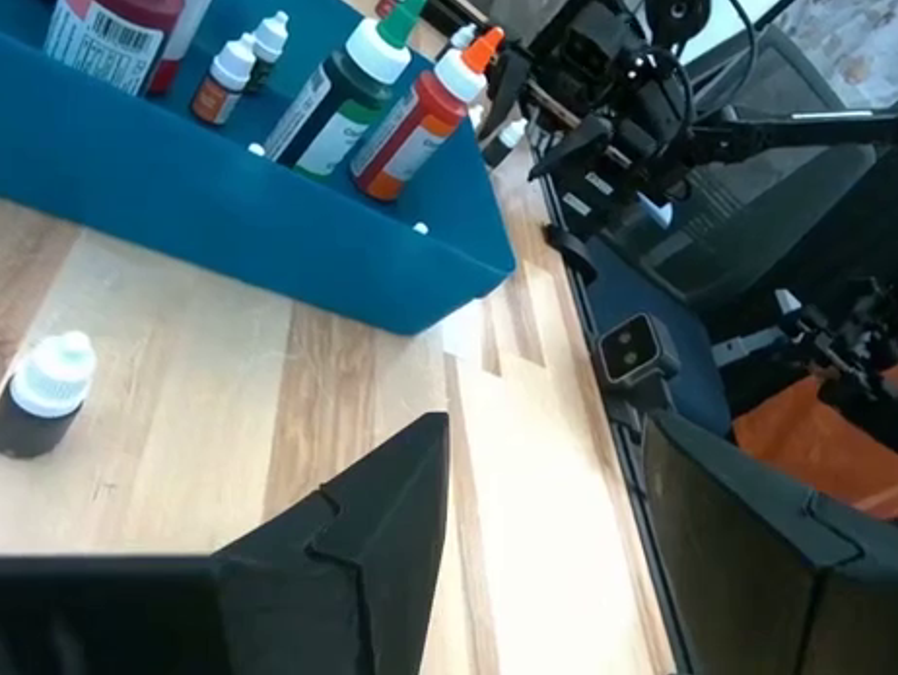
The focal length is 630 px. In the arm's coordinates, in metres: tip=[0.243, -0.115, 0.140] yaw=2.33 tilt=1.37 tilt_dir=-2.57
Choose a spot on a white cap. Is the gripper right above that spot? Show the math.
White cap: pixel (47, 390)
Where the gripper would land: below the image
Error right in the image ≈ -0.076 m
Error up in the image ≈ 0.049 m
Image right, in the arm's axes = (cos(yaw), sin(yaw)) = (cos(2.33), sin(2.33)) = (-0.688, 0.725)
Image up, in the arm's axes = (-sin(yaw), cos(yaw)) = (-0.725, -0.688)
Move = error right × image right + error up × image up = -0.076 × (-0.688, 0.725) + 0.049 × (-0.725, -0.688) = (0.017, -0.089) m
Target = tip + move = (0.243, -0.115) + (0.017, -0.089) = (0.260, -0.204) m
Length of the move = √(0.017² + (-0.089)²) = 0.091 m
Lined up (within 0.02 m)? 0.091 ≥ 0.02, so no
